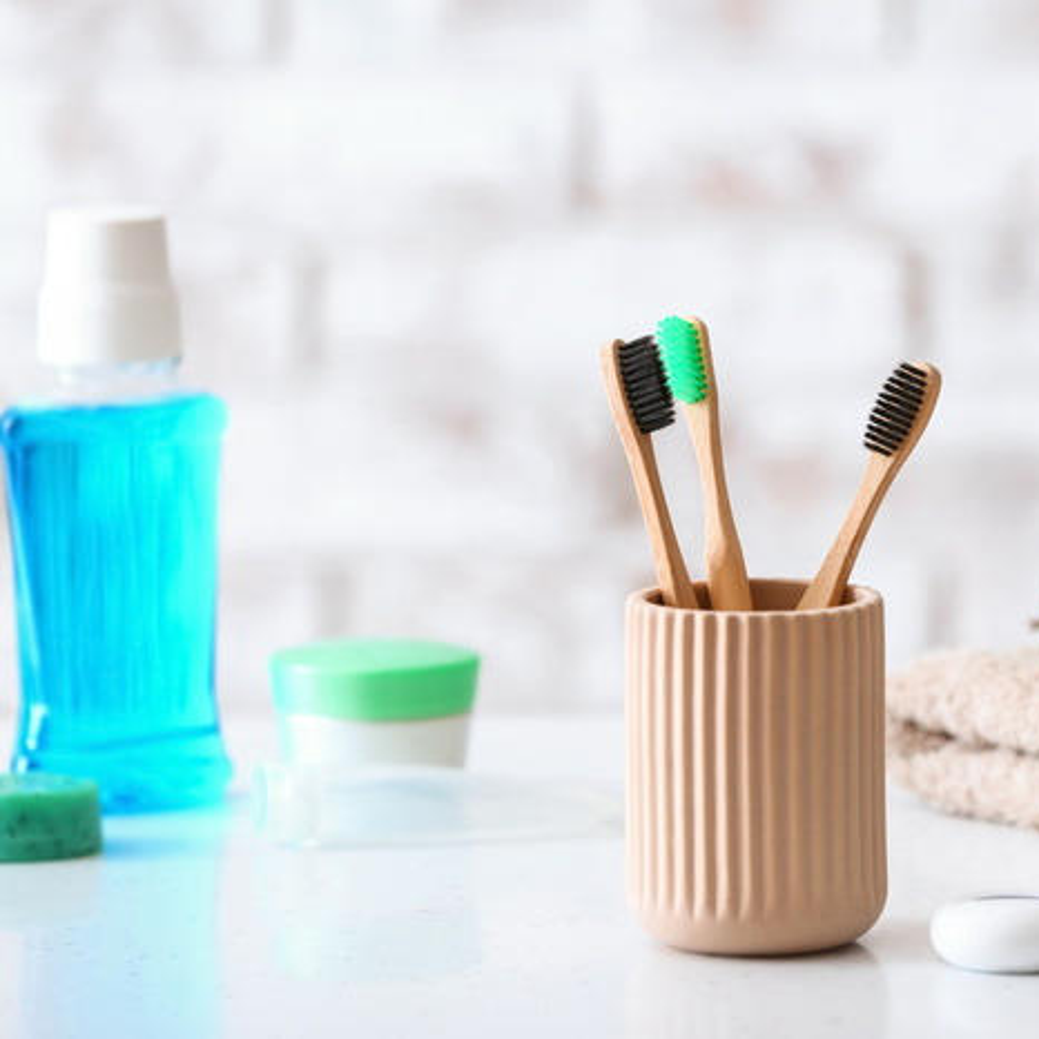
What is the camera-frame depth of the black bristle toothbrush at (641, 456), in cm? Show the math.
Edge pixels: (622, 341), (696, 610)
Real size across the line of sight ≈ 7.8 cm
Apparent size = √((696 − 622)² + (610 − 341)²) = 279 px
Focal length ≈ 4240 px
Distance from the camera = focal length × real size ÷ apparent size = 4240 × 7.8 ÷ 279 = 118.5 cm
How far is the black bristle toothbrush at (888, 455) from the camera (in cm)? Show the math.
Edge pixels: (924, 362), (813, 612)
Real size across the line of sight ≈ 7.6 cm
Apparent size = √((924 − 813)² + (612 − 362)²) = 274 px
Distance from the camera = focal length × real size ÷ apparent size = 4240 × 7.6 ÷ 274 = 117.6 cm
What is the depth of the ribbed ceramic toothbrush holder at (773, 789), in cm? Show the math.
Edge pixels: (756, 579), (756, 956)
Real size across the line of sight ≈ 10.5 cm
Apparent size = 956 − 579 = 377 px
Distance from the camera = focal length × real size ÷ apparent size = 4240 × 10.5 ÷ 377 = 118.1 cm
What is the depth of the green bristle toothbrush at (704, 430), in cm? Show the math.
Edge pixels: (678, 316), (728, 610)
Real size across the line of sight ≈ 8.3 cm
Apparent size = √((728 − 678)² + (610 − 316)²) = 298 px
Distance from the camera = focal length × real size ÷ apparent size = 4240 × 8.3 ÷ 298 = 118.1 cm
